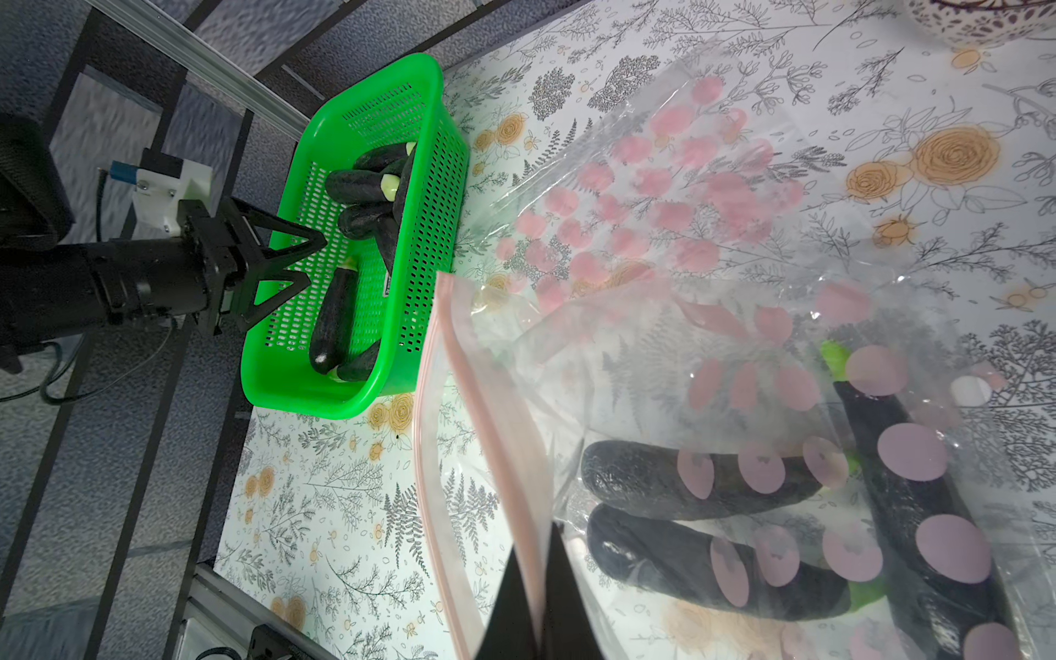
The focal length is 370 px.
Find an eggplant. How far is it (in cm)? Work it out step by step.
Position in the image: (331, 333)
Edge pixels: (322, 373), (350, 259)
Apparent size = sqrt((350 - 322)^2 + (373 - 259)^2) = 117 px
Actual size: about 15.5 cm
Depth = focal length * actual size / apparent size = 370 * 15.5 / 117 = 49.0 cm
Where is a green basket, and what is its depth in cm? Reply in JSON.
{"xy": [394, 108], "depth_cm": 46.6}
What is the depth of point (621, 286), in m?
0.33
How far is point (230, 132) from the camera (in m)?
0.63
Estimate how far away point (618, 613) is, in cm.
26.1
